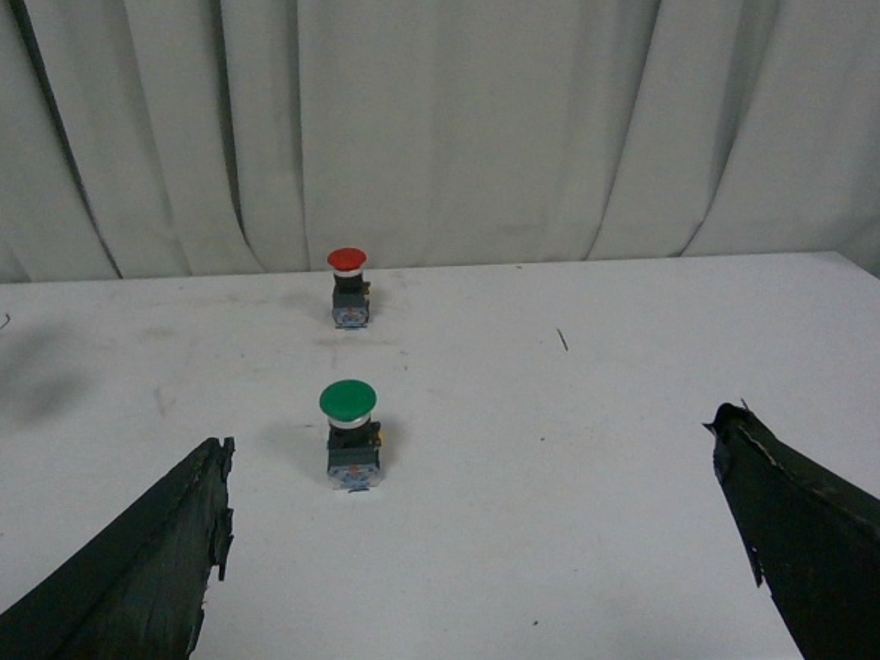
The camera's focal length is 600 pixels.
[request] how far to the green button at (347,400) from the fingertips
[reply] About 306 mm
